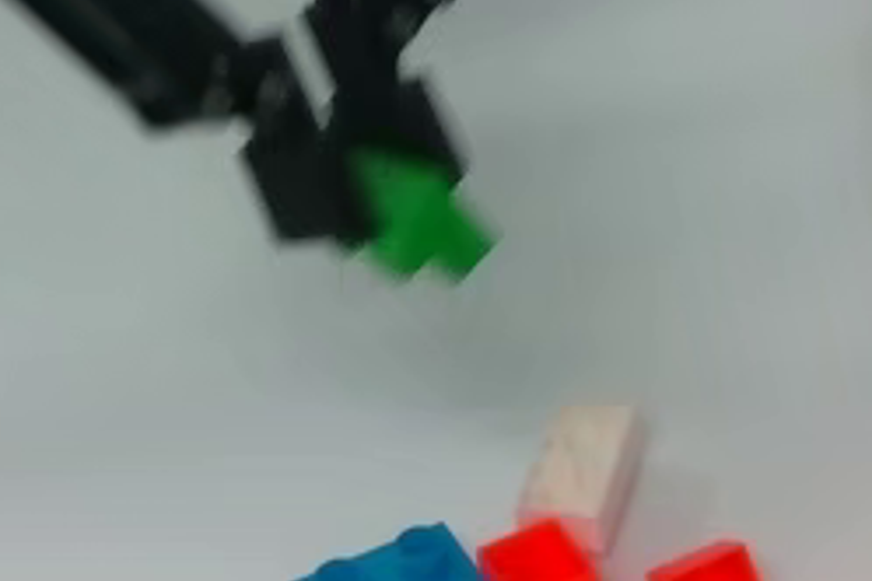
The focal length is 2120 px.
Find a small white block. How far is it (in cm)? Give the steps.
Location: (586, 467)
Endpoints: (539, 450), (633, 489)
Size in the image = √((633 - 539)² + (489 - 450)²) = 102 px
Real size ≈ 1.8 cm
Distance = focal length × real size / size in the image = 2120 × 1.8 / 102 = 37.4 cm
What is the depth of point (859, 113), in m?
0.483
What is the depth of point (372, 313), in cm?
45.8
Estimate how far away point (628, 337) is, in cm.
43.4
